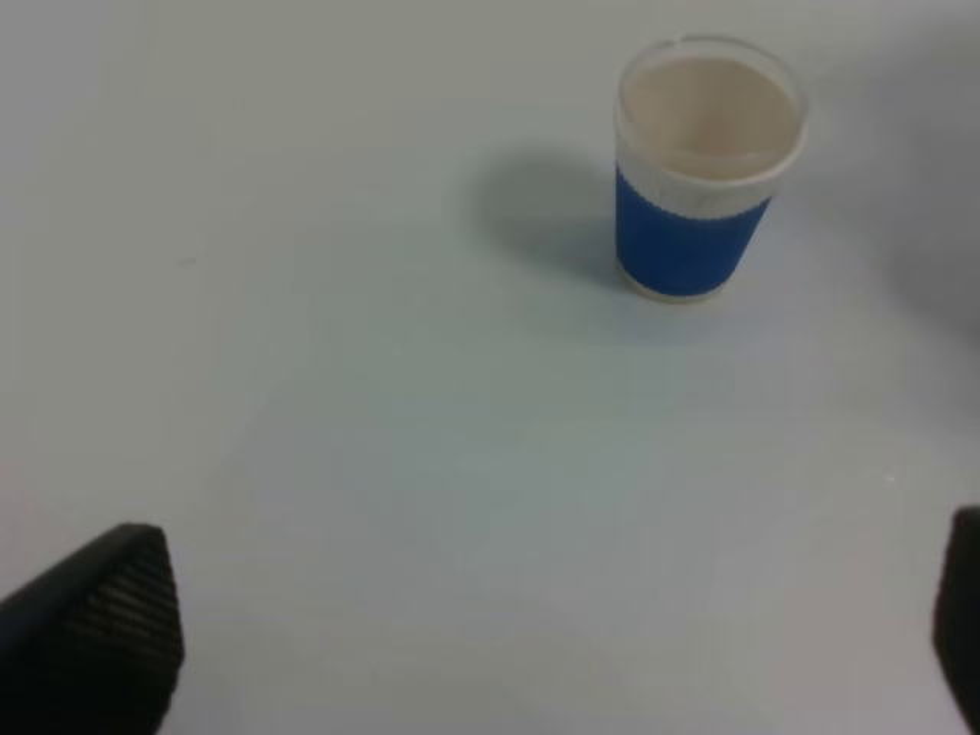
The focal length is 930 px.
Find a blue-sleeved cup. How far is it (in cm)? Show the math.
Pixel: (712, 107)
Edge pixels: (712, 37), (712, 294)
Size in the image = 294 - 37 = 257 px
True size ≈ 10.7 cm
Distance = focal length * true size / size in the image = 930 * 10.7 / 257 = 38.7 cm
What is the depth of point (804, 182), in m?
0.451
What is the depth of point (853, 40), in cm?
50.8
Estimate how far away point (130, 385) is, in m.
0.393
